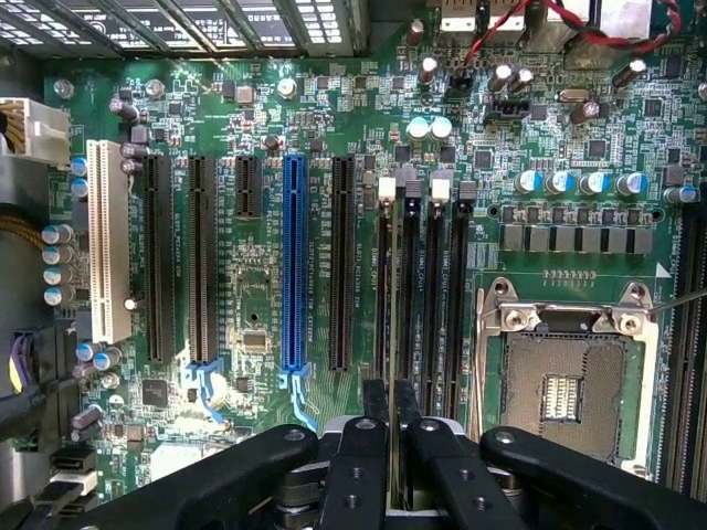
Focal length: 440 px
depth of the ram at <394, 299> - 184 mm
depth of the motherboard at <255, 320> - 194 mm
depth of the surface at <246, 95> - 184 mm
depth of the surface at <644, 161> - 175 mm
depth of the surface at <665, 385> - 184 mm
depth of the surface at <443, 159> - 180 mm
